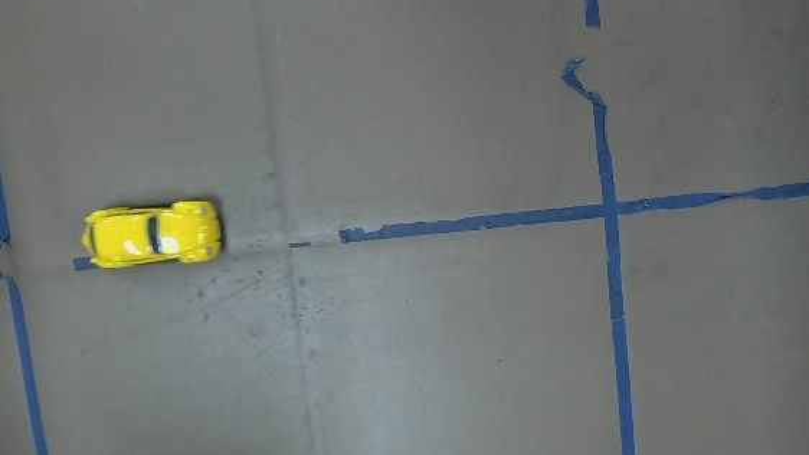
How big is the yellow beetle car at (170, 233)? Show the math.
Actual size: about 10.8 cm
Opposite edges: (82, 241), (220, 229)
Size in the image = sqrt((220 - 82)^2 + (241 - 229)^2) = 139 px
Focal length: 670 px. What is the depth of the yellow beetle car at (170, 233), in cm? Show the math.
Depth = focal length * actual size / size in the image = 670 * 10.8 / 139 = 52.1 cm
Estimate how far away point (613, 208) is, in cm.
50.3
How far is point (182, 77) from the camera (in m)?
0.52
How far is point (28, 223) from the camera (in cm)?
54.3
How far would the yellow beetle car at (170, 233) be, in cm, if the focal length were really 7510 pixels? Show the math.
Depth = focal length * actual size / size in the image = 7510 * 10.8 / 139 = 583.5 cm
